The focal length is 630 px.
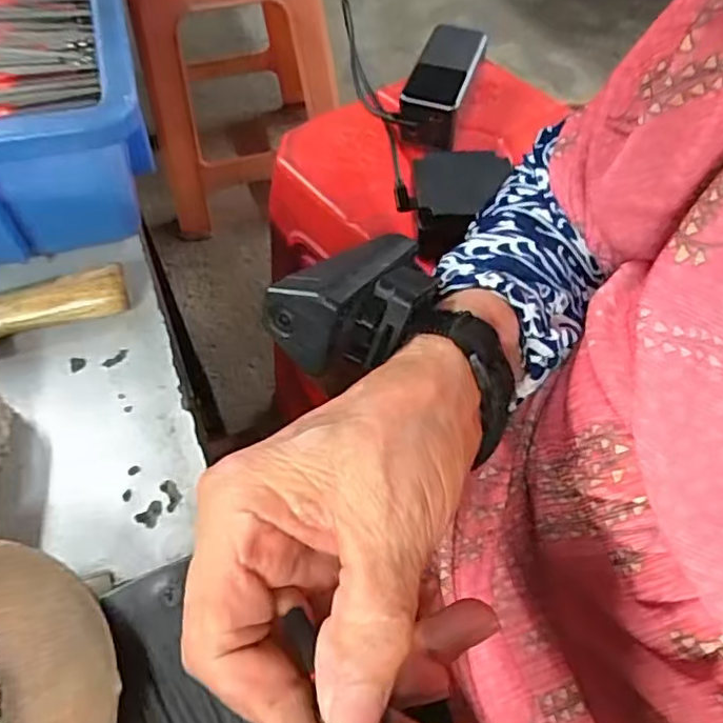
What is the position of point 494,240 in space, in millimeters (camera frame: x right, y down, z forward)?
(62, -57, 292)

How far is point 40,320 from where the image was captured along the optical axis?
0.923ft

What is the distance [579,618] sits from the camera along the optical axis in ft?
0.750

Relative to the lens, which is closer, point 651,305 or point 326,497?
point 326,497

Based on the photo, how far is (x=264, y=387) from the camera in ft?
3.498

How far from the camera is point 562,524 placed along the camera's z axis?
24.3cm

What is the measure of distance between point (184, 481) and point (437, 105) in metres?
0.427

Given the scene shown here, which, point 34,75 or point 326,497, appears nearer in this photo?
point 326,497

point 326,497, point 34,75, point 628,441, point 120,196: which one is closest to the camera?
point 326,497

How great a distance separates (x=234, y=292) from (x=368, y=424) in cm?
103.3

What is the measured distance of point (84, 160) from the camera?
269mm

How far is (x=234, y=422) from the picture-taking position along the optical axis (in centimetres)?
103.3

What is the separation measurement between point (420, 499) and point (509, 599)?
130mm

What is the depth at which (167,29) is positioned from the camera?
3.490ft

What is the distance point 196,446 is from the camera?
25.3 centimetres

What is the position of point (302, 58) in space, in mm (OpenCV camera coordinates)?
(-102, -529, 1102)

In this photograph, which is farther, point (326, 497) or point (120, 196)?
point (120, 196)

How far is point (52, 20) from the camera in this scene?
0.414 m

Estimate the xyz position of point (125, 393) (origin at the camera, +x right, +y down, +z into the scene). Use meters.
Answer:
(-0.100, 0.013, 0.270)

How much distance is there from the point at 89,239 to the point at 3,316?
60 mm

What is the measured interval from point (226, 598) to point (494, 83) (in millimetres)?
617

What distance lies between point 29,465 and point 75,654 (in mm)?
87

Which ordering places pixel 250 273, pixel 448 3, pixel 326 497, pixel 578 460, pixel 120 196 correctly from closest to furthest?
pixel 326 497
pixel 578 460
pixel 120 196
pixel 250 273
pixel 448 3
